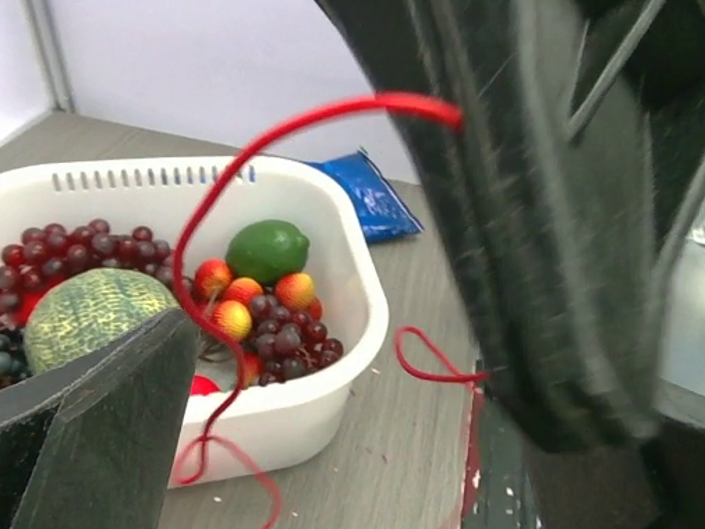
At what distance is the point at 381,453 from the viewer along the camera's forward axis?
0.471 m

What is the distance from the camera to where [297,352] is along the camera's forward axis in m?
0.447

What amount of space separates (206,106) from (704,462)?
2.873 feet

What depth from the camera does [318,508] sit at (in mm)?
431

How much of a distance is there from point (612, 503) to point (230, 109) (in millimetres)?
840

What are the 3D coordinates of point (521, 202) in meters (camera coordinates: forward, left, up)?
(0.060, -0.019, 0.007)

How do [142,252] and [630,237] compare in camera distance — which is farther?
[142,252]

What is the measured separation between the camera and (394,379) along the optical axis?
53.2 cm

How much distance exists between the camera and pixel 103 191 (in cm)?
50.7

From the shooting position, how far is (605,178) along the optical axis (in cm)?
7.0

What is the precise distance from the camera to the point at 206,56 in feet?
2.631

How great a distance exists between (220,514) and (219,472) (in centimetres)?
3.5

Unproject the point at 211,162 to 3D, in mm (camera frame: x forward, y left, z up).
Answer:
(520, 134, 98)

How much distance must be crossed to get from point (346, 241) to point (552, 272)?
1.358ft

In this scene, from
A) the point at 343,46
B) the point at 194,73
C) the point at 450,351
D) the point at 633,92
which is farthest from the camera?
the point at 194,73

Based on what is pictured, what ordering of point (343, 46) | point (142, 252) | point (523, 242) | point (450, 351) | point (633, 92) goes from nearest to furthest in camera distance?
point (523, 242), point (633, 92), point (142, 252), point (450, 351), point (343, 46)

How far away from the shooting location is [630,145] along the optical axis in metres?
0.082

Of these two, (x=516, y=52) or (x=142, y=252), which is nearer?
(x=516, y=52)

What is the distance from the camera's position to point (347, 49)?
0.744m

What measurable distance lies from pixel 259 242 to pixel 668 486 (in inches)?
18.56

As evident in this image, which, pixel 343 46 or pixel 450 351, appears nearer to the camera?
pixel 450 351

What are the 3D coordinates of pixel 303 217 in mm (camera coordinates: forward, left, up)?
(541, 49, 46)

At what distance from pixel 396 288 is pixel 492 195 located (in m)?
0.569
